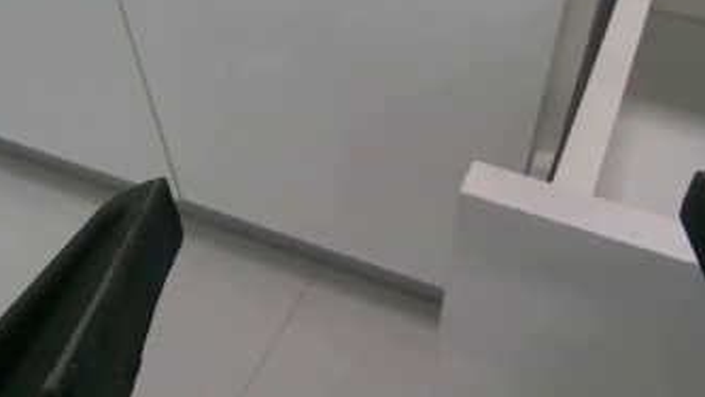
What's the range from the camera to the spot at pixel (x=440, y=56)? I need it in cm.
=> 50.5
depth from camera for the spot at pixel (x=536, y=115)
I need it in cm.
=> 50.4
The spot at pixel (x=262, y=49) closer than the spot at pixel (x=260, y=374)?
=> Yes.
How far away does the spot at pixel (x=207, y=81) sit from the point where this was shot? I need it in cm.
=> 62.5
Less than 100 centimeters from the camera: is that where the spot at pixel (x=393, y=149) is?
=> Yes.
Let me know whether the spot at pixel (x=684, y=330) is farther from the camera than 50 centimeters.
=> No.
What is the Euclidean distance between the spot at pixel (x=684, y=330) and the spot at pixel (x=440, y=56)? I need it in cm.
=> 30.7
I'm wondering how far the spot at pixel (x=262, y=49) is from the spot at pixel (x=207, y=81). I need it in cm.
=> 7.8
